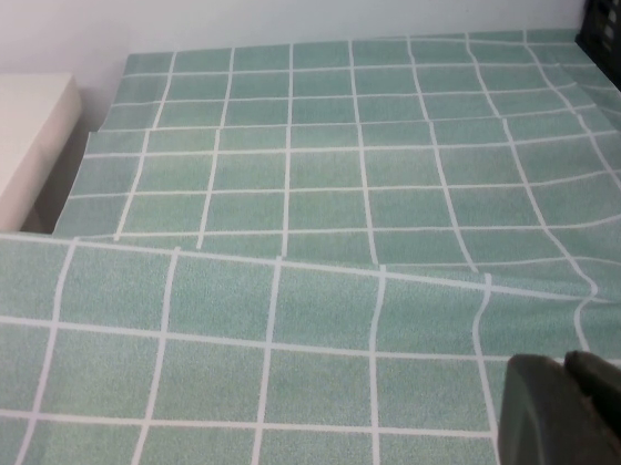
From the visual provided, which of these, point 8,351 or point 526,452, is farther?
point 8,351

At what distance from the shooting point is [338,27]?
22.75 inches

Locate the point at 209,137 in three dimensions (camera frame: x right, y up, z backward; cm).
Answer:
(-7.2, 6.8, -47.9)

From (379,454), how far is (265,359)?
68 mm

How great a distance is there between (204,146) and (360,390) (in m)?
0.233

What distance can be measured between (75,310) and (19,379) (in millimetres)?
38

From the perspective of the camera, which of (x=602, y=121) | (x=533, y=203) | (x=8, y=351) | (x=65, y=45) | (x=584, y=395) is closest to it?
(x=584, y=395)

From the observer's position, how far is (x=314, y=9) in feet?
1.860

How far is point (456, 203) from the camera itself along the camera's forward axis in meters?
0.407

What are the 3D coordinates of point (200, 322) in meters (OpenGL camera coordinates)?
(-0.052, -0.043, -0.316)

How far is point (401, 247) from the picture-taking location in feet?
1.247

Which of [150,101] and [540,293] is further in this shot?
[150,101]

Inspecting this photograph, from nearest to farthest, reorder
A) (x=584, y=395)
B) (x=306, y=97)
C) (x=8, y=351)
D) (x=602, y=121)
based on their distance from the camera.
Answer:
1. (x=584, y=395)
2. (x=8, y=351)
3. (x=602, y=121)
4. (x=306, y=97)

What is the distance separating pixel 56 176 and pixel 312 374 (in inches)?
13.35

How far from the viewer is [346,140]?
1.539ft

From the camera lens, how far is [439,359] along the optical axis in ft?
1.036

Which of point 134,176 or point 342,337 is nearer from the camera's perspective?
point 342,337

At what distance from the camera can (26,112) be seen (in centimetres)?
52.7

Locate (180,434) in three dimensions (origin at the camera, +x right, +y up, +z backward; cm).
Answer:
(-5.6, -8.7, -29.1)

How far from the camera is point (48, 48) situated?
584 millimetres

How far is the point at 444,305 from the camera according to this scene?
32.1 cm

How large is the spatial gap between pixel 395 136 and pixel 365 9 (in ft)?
0.519

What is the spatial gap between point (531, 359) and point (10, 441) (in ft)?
0.837
